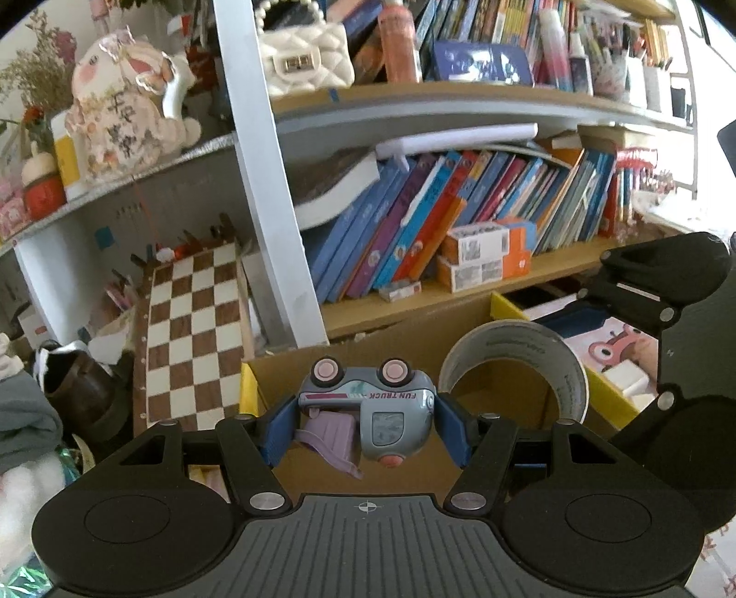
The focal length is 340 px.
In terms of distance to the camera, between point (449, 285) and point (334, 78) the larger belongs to point (449, 285).
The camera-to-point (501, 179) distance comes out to 19 inches.
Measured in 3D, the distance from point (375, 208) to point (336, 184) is 3 inches.
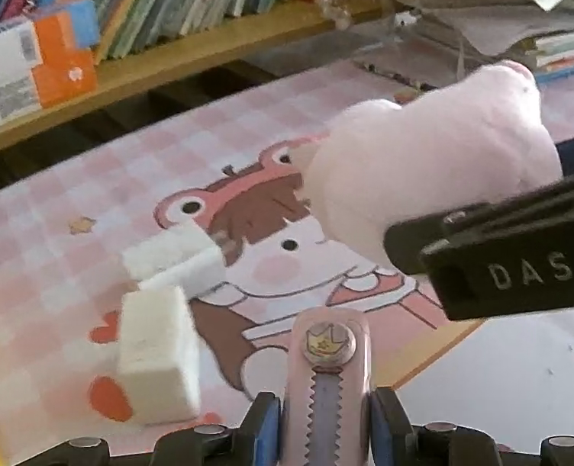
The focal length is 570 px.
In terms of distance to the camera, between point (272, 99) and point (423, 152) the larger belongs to point (272, 99).
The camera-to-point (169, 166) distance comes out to 17 inches.
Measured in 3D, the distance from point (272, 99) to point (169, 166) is 5 inches.
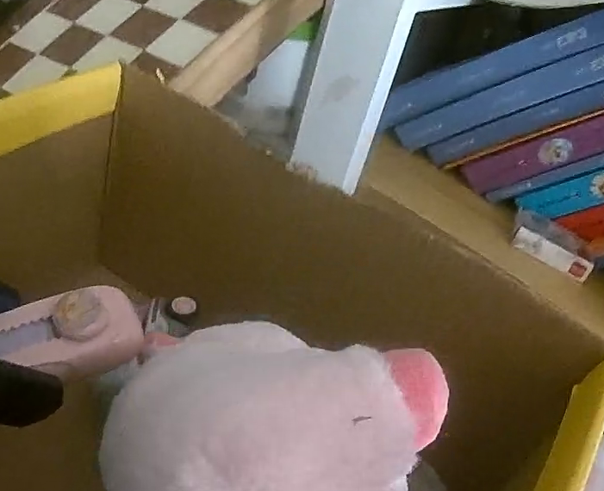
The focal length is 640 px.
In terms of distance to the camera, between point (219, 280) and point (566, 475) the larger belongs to point (219, 280).
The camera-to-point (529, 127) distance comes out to 15 inches.
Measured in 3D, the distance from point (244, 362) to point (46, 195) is 7 inches.
